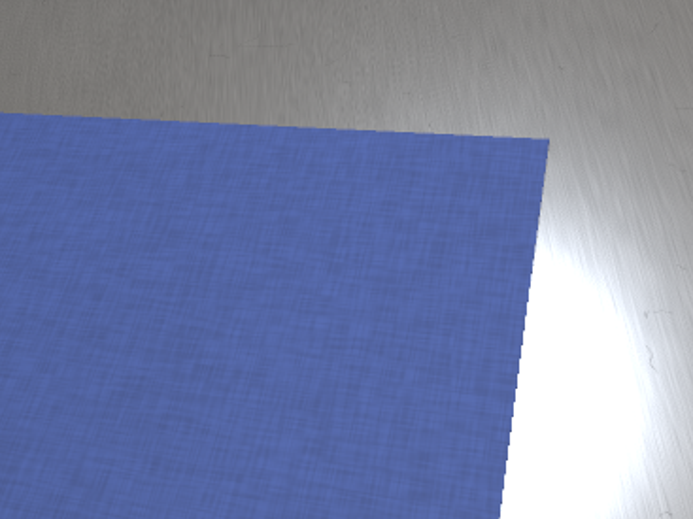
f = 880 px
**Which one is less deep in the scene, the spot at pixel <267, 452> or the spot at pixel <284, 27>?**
the spot at pixel <267, 452>

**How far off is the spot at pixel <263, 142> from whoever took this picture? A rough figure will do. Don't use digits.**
thirty-six centimetres

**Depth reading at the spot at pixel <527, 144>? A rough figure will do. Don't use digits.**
thirty-four centimetres

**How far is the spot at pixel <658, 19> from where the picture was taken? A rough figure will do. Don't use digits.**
thirty-six centimetres

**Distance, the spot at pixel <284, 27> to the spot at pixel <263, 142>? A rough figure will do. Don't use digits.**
seven centimetres

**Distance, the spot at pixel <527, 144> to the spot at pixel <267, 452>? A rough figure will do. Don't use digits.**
fifteen centimetres

